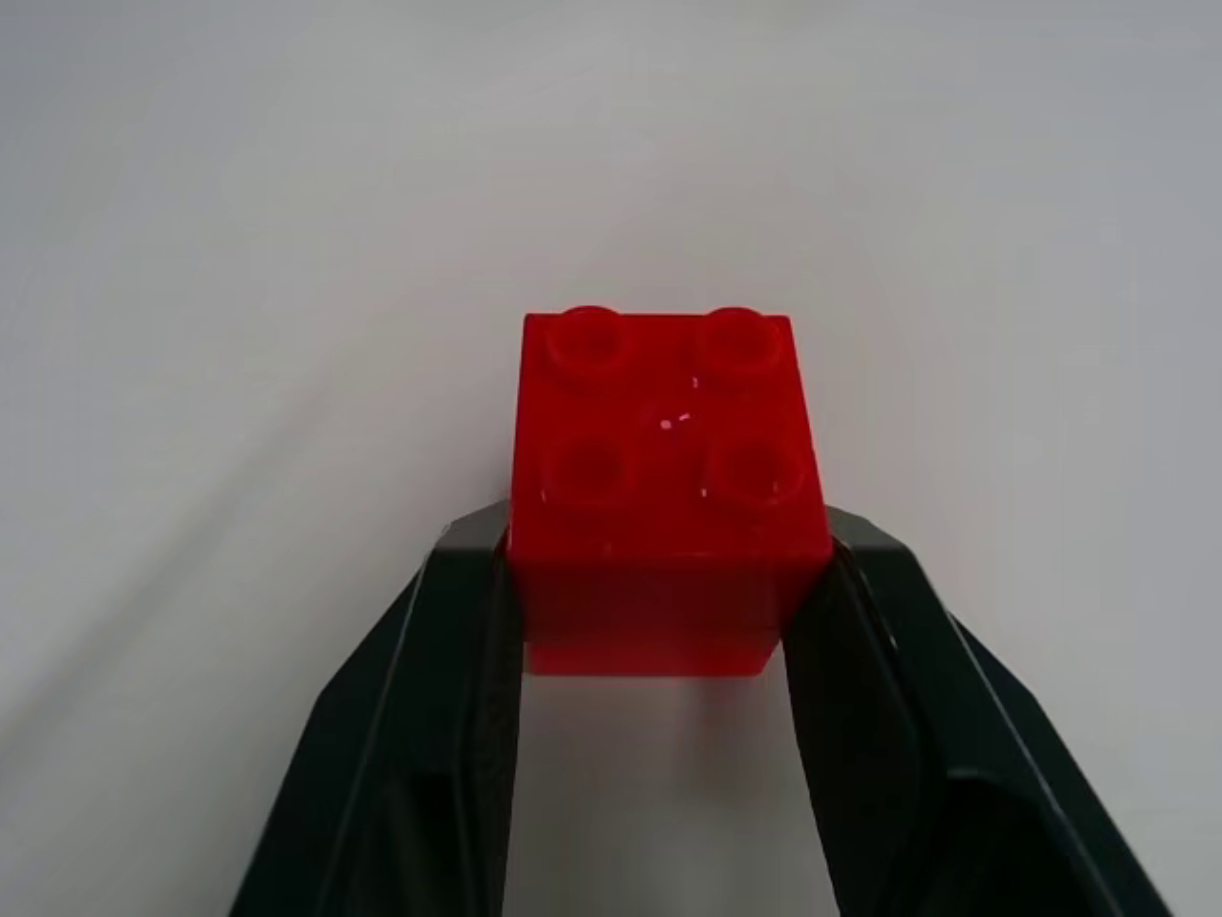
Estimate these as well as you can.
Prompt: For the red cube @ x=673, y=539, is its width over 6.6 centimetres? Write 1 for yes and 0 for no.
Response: 0

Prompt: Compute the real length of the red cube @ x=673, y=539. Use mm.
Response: 43 millimetres.

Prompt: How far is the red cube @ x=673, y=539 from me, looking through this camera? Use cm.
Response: Around 7.3 centimetres.

